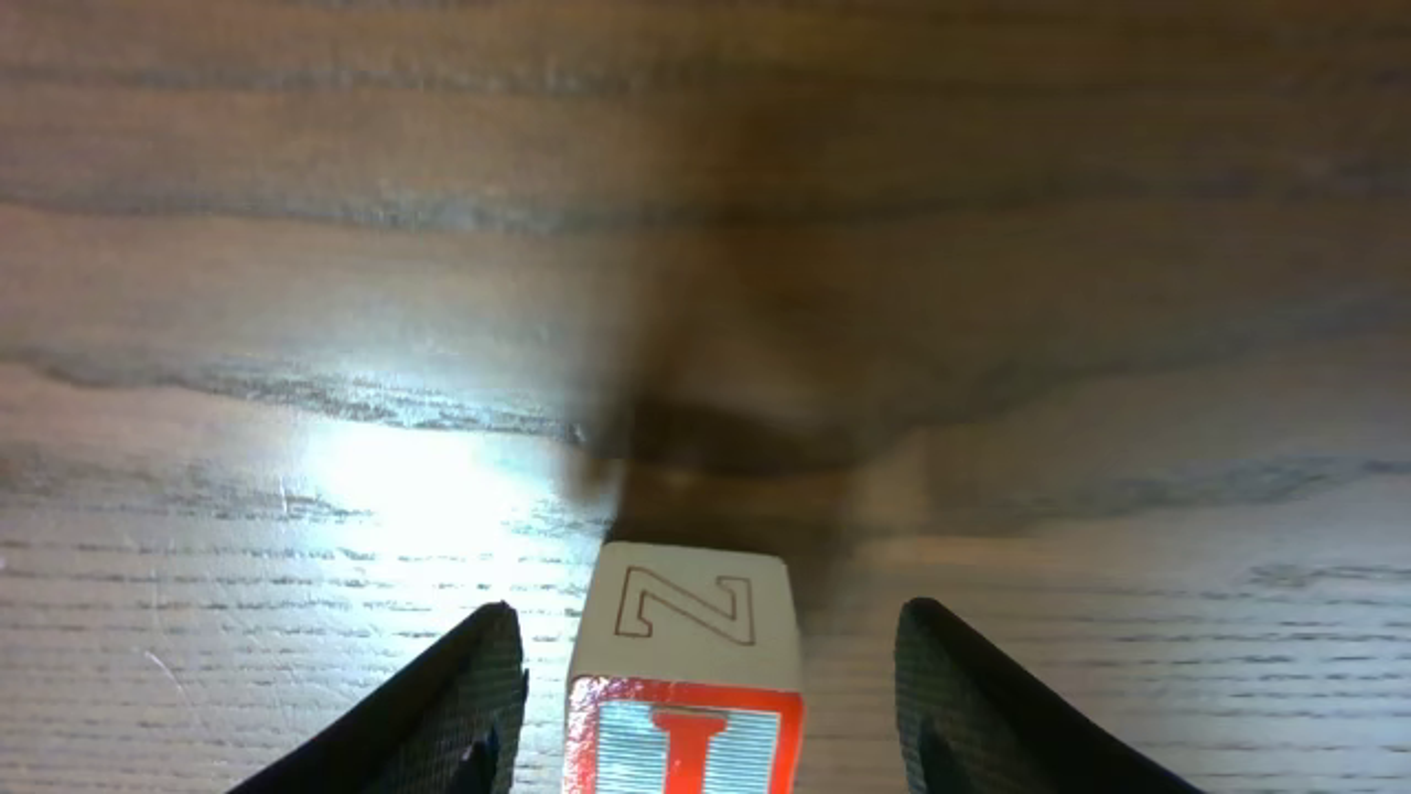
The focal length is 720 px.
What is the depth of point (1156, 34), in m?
0.089
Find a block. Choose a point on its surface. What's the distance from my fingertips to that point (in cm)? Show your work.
Where the fingertips would meet: pixel (697, 656), depth ≈ 9.5 cm
Block: pixel (684, 726), depth ≈ 8.8 cm
Forward = object depth − fingertip depth = 8.8 − 9.5 = -0.7 cm
Right of the fingertips ≈ -0.2 cm
Down from the fingertips ≈ 0.6 cm
Total distance = √(forward² + right² + down²) = √((-0.7)² + (-0.2)² + 0.6²) = 0.9 cm
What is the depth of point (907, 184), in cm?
9.5
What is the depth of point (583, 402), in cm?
10.6
